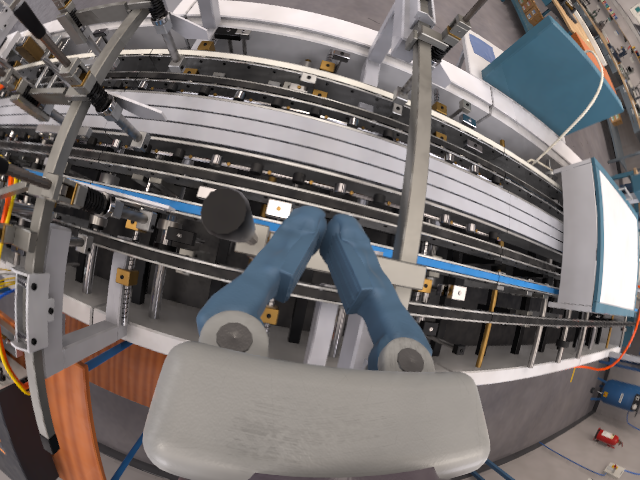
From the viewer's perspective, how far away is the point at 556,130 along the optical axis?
86.1cm

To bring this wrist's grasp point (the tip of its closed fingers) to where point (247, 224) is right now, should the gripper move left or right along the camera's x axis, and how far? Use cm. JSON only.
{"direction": "left", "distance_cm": 2.8}

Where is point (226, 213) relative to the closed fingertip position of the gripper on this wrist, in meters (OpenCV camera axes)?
(-0.035, -0.004, -0.032)

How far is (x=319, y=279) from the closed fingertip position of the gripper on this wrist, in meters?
1.015

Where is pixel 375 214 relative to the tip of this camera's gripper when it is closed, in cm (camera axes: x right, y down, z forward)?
(13.2, -5.6, 50.5)

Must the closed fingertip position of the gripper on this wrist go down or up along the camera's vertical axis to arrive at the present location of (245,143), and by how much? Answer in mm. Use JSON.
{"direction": "up", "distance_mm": 213}

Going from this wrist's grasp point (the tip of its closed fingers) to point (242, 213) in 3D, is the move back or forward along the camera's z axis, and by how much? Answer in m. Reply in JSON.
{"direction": "back", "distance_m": 0.031}

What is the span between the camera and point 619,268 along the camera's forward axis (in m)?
0.589

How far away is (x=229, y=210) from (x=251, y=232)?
3.7 cm

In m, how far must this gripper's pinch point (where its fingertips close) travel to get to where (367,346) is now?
0.285

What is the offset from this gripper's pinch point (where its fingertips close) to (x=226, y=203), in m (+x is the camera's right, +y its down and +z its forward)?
(-0.035, -0.008, -0.032)

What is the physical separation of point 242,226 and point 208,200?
0.016m

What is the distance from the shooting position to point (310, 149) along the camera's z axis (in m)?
0.586

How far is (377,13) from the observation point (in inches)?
67.19

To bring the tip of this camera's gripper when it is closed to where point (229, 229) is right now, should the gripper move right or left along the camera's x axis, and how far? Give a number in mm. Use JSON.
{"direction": "left", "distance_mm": 34}

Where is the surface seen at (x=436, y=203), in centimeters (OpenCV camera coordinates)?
(30.9, -9.7, 65.5)

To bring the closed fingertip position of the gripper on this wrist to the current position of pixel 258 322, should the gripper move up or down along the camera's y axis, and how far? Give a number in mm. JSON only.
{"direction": "down", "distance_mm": 27}

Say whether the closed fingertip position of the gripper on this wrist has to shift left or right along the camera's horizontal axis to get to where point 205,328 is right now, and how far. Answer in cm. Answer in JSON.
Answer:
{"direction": "left", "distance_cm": 3.0}

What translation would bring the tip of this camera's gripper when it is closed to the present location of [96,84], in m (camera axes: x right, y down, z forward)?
(-0.346, -0.235, 0.133)

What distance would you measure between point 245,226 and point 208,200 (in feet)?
0.055
